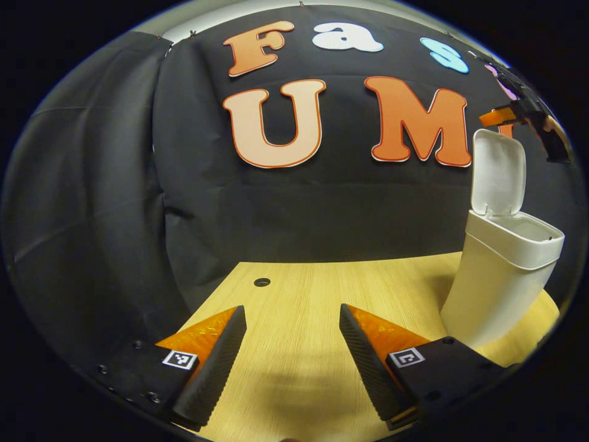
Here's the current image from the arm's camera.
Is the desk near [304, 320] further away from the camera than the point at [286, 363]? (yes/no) yes
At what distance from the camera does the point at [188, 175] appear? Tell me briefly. 48.3 centimetres from the camera.
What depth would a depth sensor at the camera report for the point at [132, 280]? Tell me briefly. Estimated at 39.7 centimetres.
